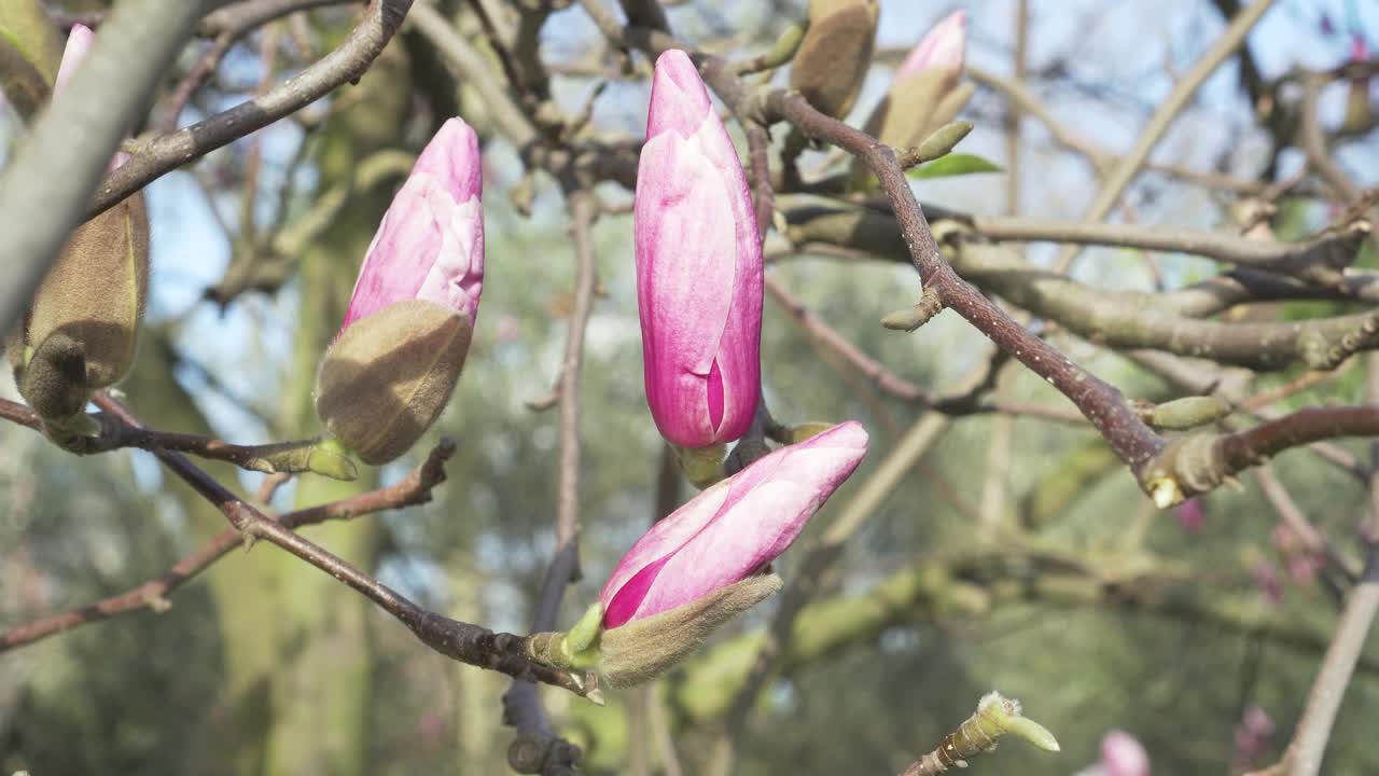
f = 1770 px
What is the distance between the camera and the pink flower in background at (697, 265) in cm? around 34.7 cm
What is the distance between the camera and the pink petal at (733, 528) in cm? around 32.2 cm
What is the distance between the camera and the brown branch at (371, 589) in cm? around 34.5 cm
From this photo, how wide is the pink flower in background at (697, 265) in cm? around 2.4 cm
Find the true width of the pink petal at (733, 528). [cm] around 1.7 cm
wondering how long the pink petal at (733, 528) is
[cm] around 5.8 cm
